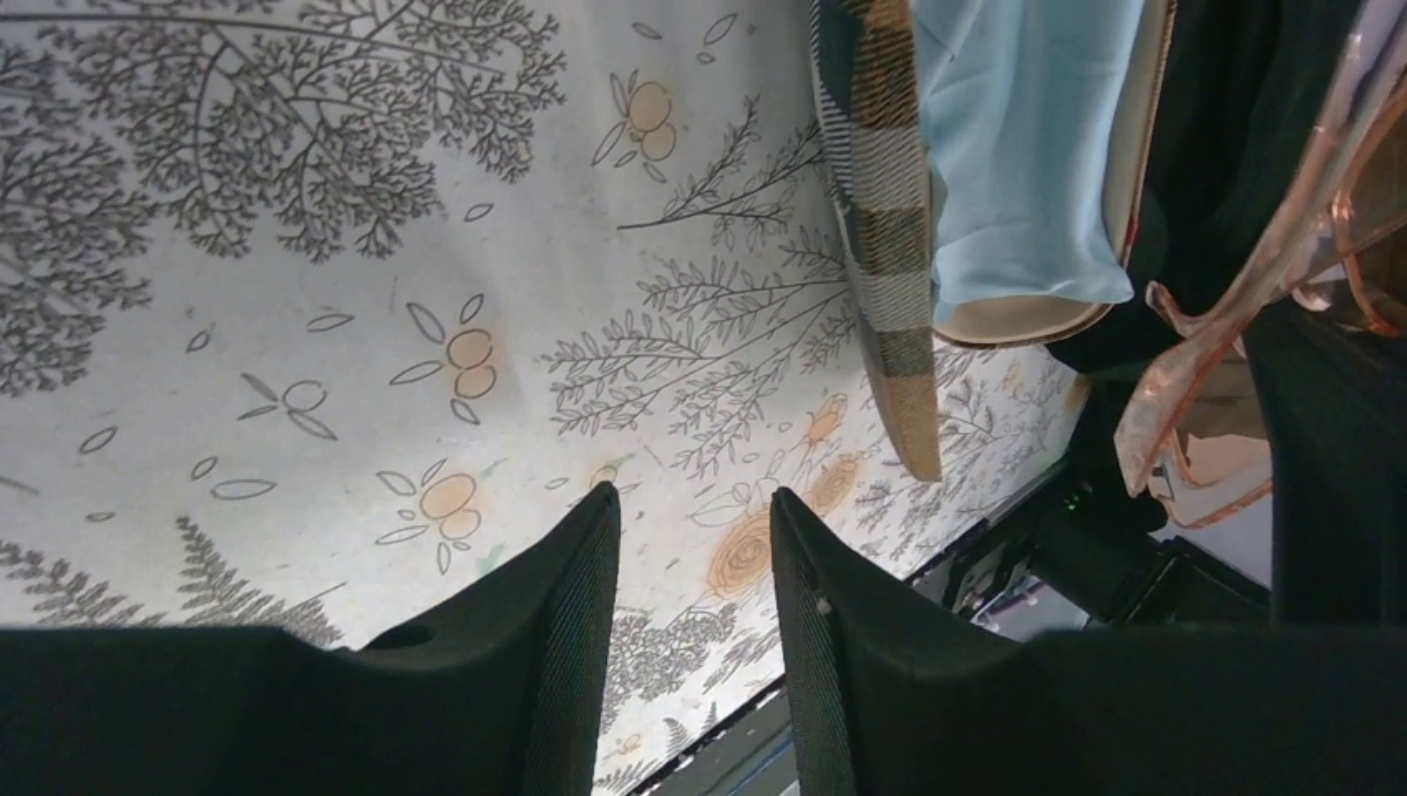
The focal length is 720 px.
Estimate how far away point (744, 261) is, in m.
0.184
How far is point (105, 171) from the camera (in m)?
0.096
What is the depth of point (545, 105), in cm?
13.0
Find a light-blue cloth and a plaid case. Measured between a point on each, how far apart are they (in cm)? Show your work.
Light-blue cloth: at (1022, 58), depth ~ 17.8 cm
Plaid case: at (871, 83), depth ~ 11.5 cm
Offset in the image plane ~ 6.3 cm
Depth offset = 17.8 - 11.5 = 6.3 cm
Total distance = sqrt(offset in the image plane**2 + depth offset**2) = sqrt(6.3**2 + 6.3**2) = 8.9 cm
